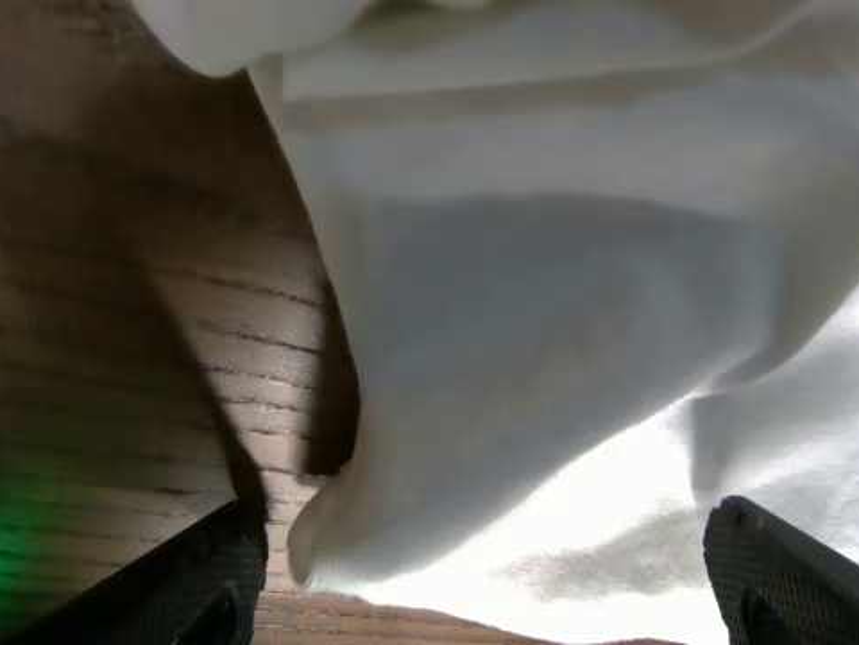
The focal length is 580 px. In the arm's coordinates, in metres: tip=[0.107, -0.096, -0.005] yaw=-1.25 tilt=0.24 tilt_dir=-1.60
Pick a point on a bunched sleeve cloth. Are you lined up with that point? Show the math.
Bunched sleeve cloth: pixel (629, 269)
Spot straight below the gripper: (482, 529)
Error right in the image ≈ 0.021 m
Error up in the image ≈ 0.044 m
Image right, in the arm's axes = (cos(yaw), sin(yaw)) = (cos(-1.25), sin(-1.25)) = (0.315, -0.949)
Image up, in the arm's axes = (-sin(yaw), cos(yaw)) = (0.949, 0.315)
Move = error right · image right + error up · image up = 0.021 · (0.315, -0.949) + 0.044 · (0.949, 0.315) = (0.048, -0.006) m
Target = tip + move = (0.107, -0.096) + (0.048, -0.006) = (0.155, -0.102) m
Distance to move = √(0.048² + (-0.006)²) = 0.048 m
Lined up (within 0.02 m)? 0.048 ≥ 0.02, so no
